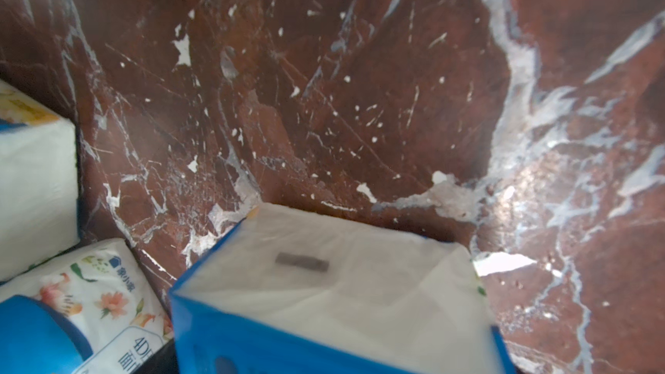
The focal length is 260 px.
vertical gripper jog to the tissue pack at (20,179) in wrist frame ... Up by 3.5 centimetres
the tissue pack at (20,179) lateral offset from jaws ... Left by 15.5 centimetres
the tissue pack at (20,179) depth (from camera) ... 13.1 centimetres
